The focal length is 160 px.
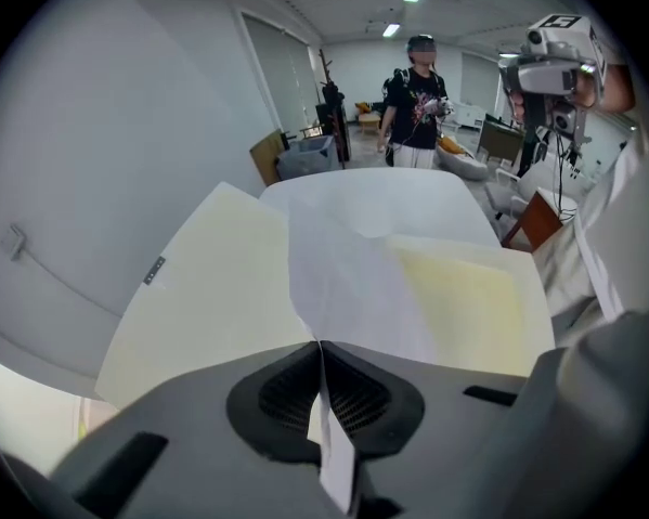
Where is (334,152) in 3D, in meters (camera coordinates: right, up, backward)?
(0.105, 1.080, -1.481)

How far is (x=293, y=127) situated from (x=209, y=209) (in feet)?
8.38

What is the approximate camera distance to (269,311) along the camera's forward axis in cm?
17.6

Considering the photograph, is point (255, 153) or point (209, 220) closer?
point (209, 220)

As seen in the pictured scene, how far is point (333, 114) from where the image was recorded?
5.003 ft

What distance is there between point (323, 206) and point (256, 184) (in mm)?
1096

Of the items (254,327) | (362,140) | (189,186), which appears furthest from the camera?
(362,140)

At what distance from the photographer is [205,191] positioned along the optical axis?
759 mm

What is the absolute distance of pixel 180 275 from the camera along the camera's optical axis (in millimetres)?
143

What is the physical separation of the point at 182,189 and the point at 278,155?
1039mm

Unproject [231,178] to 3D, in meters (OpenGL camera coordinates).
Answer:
(-0.617, 0.548, -0.938)

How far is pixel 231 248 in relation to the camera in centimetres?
18.3

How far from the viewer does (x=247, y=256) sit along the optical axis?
18.9 cm

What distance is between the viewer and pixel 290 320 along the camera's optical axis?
18.5cm

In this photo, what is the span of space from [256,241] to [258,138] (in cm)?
146.9

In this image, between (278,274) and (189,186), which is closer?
(278,274)

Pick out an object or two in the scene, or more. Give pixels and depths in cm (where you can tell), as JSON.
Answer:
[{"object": "open cream folder", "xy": [210, 295], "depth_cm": 15.2}, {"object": "person", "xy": [415, 93]}]

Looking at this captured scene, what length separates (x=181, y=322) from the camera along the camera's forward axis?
0.13m
